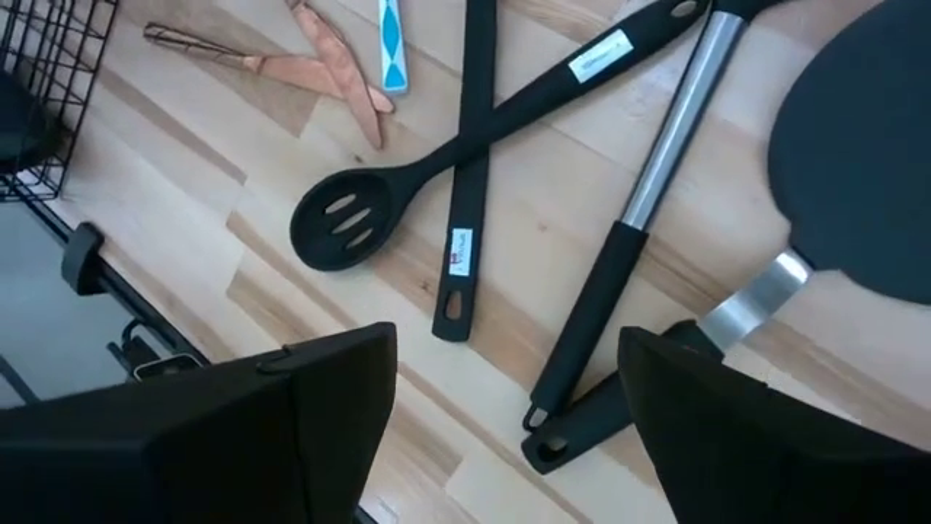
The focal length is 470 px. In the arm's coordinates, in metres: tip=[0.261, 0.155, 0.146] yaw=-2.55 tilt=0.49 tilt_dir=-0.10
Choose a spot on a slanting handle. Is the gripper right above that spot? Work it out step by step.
Slanting handle: pixel (613, 270)
Spot straight below the gripper: (597, 286)
Gap right in the picture ≈ 0.008 m
Gap up in the picture ≈ 0.008 m
Picture right, in the arm's axes = (cos(yaw), sin(yaw)) = (cos(-2.55), sin(-2.55)) = (-0.830, -0.558)
Picture up, in the arm's axes = (-sin(yaw), cos(yaw)) = (0.558, -0.830)
Move = gap right × picture right + gap up × picture up = 0.008 × (-0.830, -0.558) + 0.008 × (0.558, -0.830) = (-0.002, -0.011) m
Goal = tip + move = (0.261, 0.155) + (-0.002, -0.011) = (0.259, 0.144) m
Length of the move = √((-0.002)² + (-0.011)²) = 0.011 m
Lined up (within 0.02 m)? 0.011 < 0.02, so yes
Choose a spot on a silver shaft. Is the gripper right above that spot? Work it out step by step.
Silver shaft: pixel (745, 312)
Spot straight below the gripper: (597, 286)
Gap right in the picture ≈ 0.068 m
Gap up in the picture ≈ -0.010 m
Picture right, in the arm's axes = (cos(yaw), sin(yaw)) = (cos(-2.55), sin(-2.55)) = (-0.830, -0.558)
Picture up, in the arm's axes = (-sin(yaw), cos(yaw)) = (0.558, -0.830)
Move = gap right × picture right + gap up × picture up = 0.068 × (-0.830, -0.558) + (-0.010) × (0.558, -0.830) = (-0.062, -0.030) m
Goal = tip + move = (0.261, 0.155) + (-0.062, -0.030) = (0.199, 0.125) m
Length of the move = √((-0.062)² + (-0.030)²) = 0.069 m
Lined up (within 0.02 m)? 0.069 ≥ 0.02, so no
